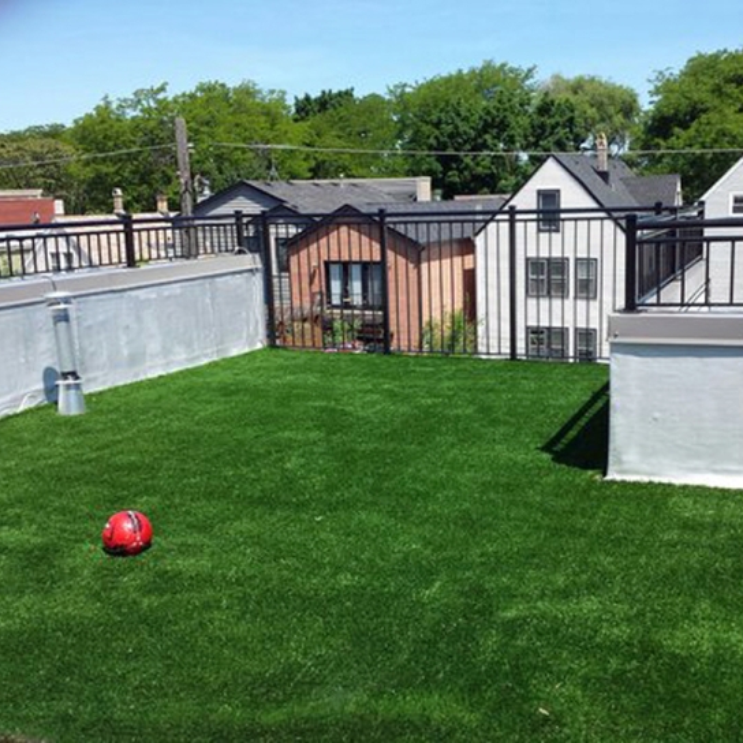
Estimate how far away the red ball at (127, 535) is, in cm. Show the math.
Edges: (101, 532), (153, 532)
True size ≈ 27.8 cm
Size in pixels = 153 − 101 = 52 px
Focal length ≈ 920 px
Depth = focal length × true size ÷ size in pixels = 920 × 27.8 ÷ 52 = 491.8 cm
